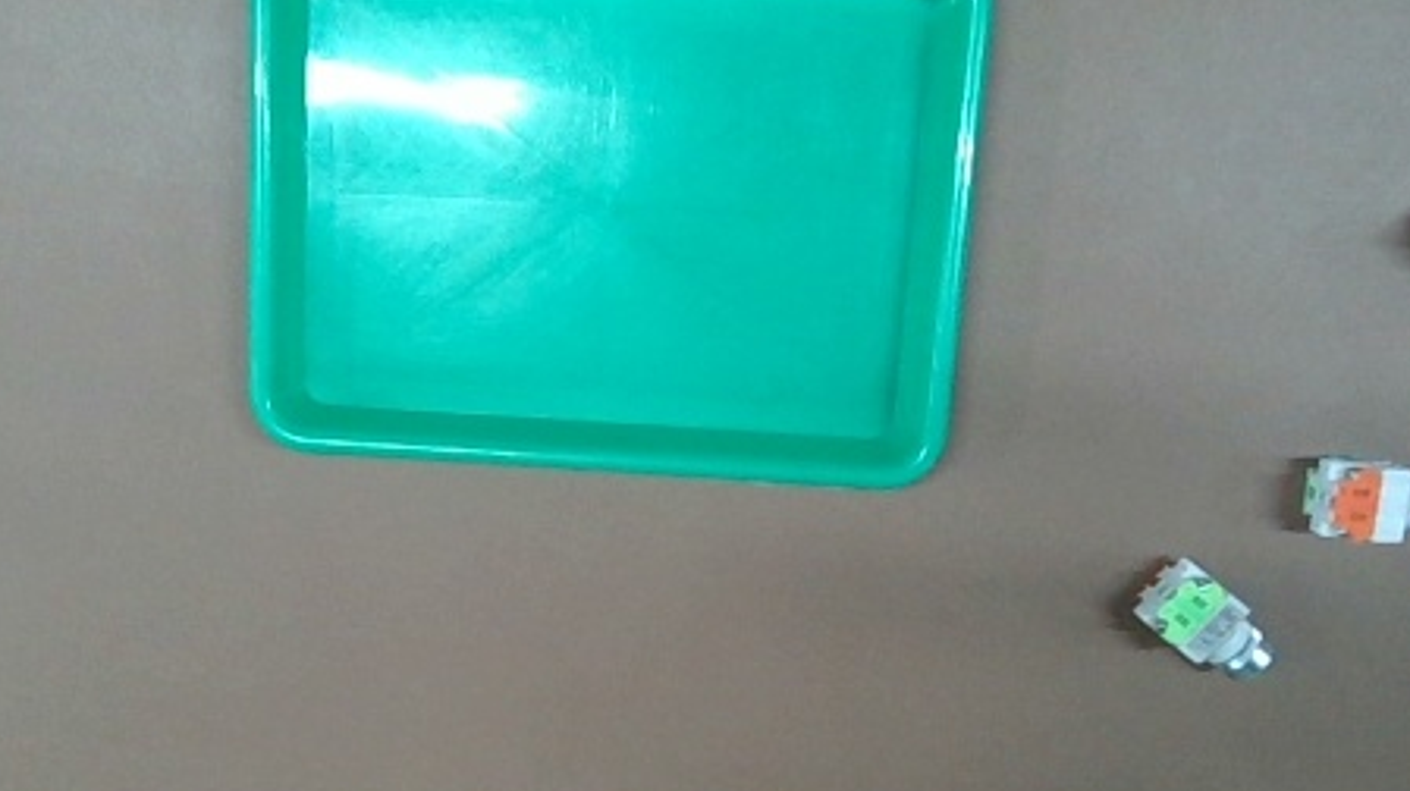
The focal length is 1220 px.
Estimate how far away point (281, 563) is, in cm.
63.2
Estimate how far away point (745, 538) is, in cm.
61.9
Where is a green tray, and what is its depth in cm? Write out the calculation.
Position in the image: (613, 193)
Opposite edges: (256, 182), (968, 213)
Size in pixels = sqrt((968 - 256)^2 + (213 - 182)^2) = 713 px
Actual size ≈ 33.4 cm
Distance = focal length * actual size / size in pixels = 1220 * 33.4 / 713 = 57.2 cm
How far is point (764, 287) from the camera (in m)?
0.592
